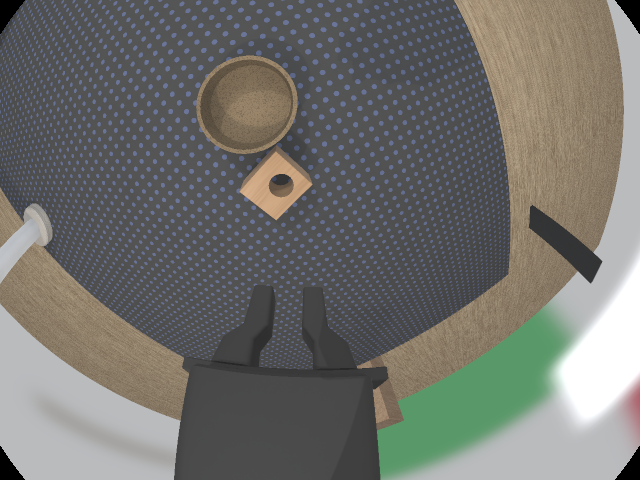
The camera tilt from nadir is 35°.
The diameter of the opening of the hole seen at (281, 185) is 1.1 inches.
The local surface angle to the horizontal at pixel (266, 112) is 0°.
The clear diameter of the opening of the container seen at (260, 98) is 3.8 inches.
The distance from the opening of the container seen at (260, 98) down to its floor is 1.5 inches.
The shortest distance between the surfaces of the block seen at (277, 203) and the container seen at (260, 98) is 0.3 inches.
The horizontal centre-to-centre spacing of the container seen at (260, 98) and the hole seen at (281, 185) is 3.9 inches.
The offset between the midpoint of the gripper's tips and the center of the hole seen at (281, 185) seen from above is 0.1 inches.
